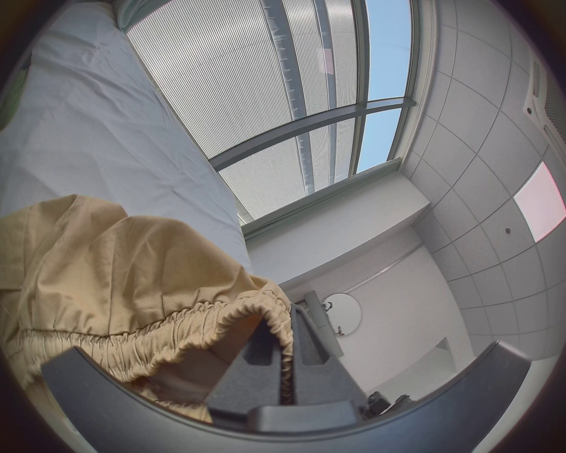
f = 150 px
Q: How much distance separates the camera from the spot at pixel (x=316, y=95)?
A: 1113 mm or so.
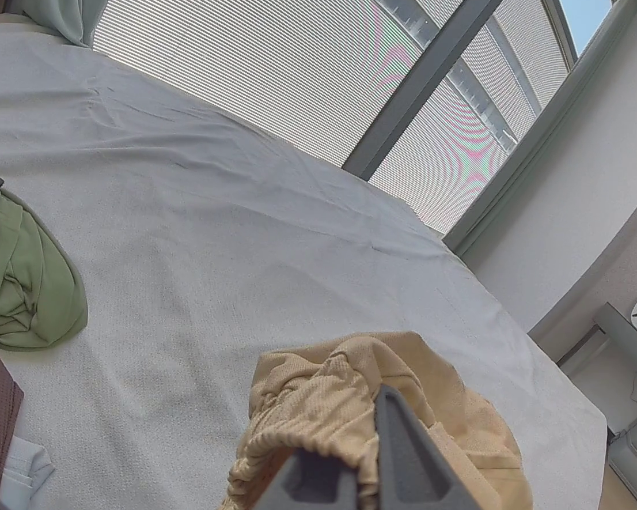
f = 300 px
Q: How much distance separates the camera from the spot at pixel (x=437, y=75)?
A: 1210 mm or so.
